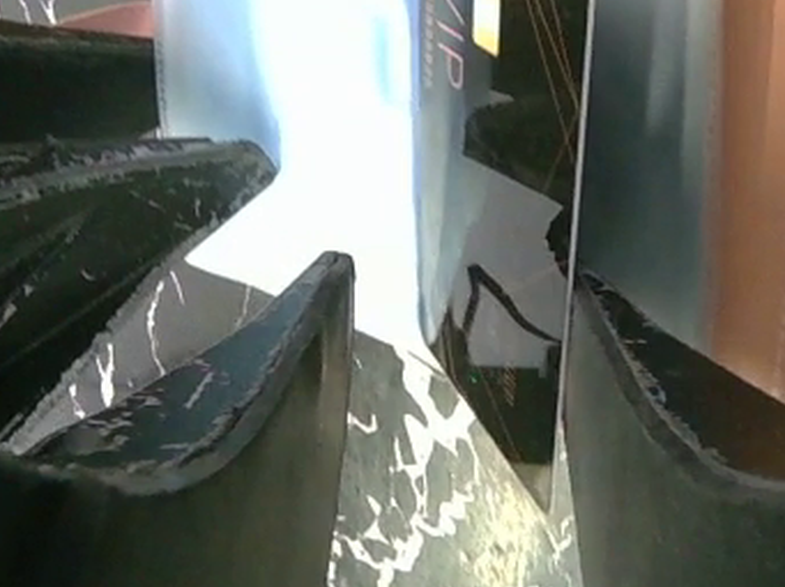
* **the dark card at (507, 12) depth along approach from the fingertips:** 0.8 in.
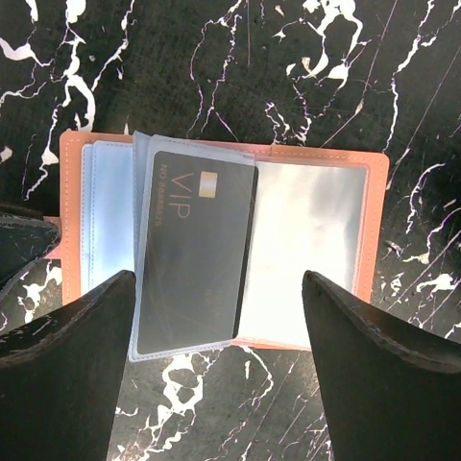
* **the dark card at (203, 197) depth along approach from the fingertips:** 1.2 in.
